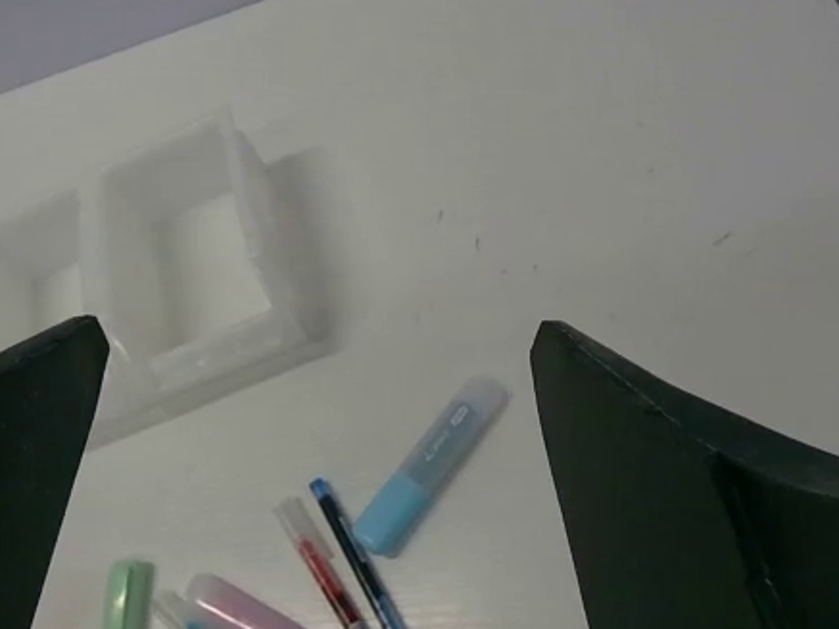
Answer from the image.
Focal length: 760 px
end effector approach distance the dark blue pen at <361, 570> = 5 centimeters
the red pen at <327, 583> along-axis distance ahead of gripper = 4 centimeters
required lateral move for the dark blue pen at <361, 570> = right
